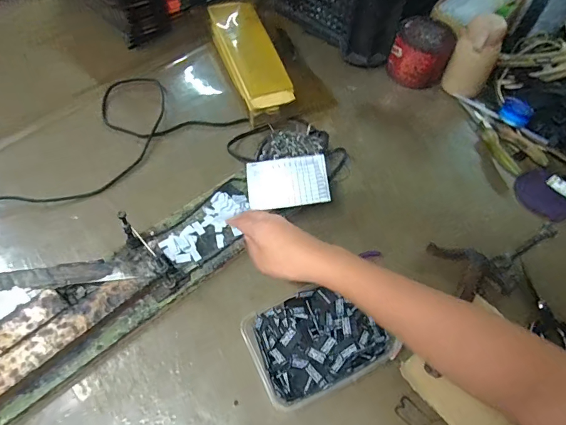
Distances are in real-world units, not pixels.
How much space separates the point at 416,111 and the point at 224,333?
20.54 inches

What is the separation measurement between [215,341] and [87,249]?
0.231 m

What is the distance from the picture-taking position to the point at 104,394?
0.465 metres

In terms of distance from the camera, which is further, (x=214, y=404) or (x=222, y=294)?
(x=222, y=294)

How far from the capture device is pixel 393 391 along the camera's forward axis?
0.487m

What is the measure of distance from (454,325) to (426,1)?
664 mm

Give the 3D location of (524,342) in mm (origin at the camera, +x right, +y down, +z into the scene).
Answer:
(185, 99, 308)

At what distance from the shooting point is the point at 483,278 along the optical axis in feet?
1.848

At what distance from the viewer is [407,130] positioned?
28.44 inches

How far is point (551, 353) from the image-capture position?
0.298m

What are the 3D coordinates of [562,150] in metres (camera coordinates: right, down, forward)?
(0.478, -0.107, 0.688)

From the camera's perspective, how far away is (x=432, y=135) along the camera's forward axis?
28.42 inches

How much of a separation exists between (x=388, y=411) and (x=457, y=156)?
1.433 ft

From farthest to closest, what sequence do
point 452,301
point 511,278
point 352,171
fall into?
1. point 352,171
2. point 511,278
3. point 452,301

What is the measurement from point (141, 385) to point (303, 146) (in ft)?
1.164

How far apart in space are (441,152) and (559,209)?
0.690 feet

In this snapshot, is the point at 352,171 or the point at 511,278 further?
the point at 352,171

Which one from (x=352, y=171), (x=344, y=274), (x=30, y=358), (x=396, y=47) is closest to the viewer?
(x=344, y=274)

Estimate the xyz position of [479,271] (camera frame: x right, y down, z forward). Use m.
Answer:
(0.275, 0.083, 0.564)

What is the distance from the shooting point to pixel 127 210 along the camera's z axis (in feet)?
1.962

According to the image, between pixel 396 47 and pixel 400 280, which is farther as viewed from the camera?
pixel 396 47

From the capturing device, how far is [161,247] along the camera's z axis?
1.789 ft

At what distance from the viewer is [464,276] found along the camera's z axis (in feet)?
1.845
